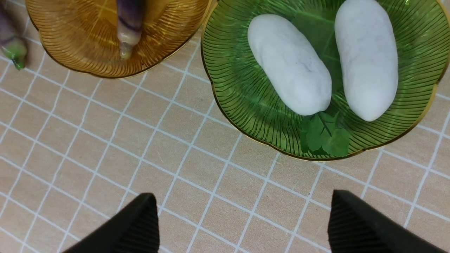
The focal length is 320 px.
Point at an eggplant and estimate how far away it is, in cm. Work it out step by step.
Position in the image: (132, 11)
Edge pixels: (117, 29), (141, 29)
Span in pixels = 141 - 117 = 24 px
Real span ≈ 2.9 cm
Distance = focal length * real span / span in pixels = 320 * 2.9 / 24 = 38.7 cm
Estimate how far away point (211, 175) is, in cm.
36.1
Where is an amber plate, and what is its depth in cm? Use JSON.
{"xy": [74, 23], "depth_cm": 41.3}
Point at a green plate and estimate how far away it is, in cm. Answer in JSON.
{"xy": [252, 106], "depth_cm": 35.9}
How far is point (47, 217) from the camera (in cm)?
38.3
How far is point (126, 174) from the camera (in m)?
0.376
